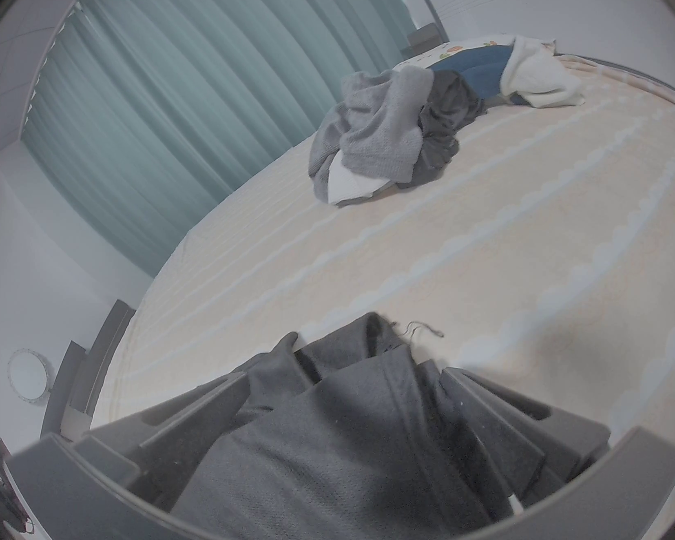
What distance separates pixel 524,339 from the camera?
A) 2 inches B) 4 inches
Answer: B
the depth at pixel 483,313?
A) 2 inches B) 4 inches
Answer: B
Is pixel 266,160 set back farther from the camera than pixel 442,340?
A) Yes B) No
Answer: A
